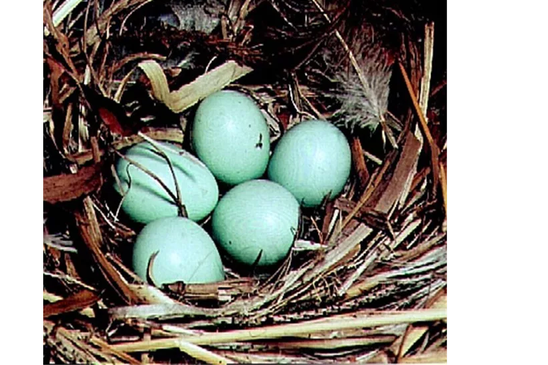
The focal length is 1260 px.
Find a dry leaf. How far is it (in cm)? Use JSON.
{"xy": [72, 184], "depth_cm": 35.1}
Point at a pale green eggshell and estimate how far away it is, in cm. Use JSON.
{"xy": [155, 194], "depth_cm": 37.5}
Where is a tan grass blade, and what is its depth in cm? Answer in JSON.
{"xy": [291, 330], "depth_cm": 33.3}
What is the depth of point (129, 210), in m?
0.38
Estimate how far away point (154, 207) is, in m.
0.37
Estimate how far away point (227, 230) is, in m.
0.37
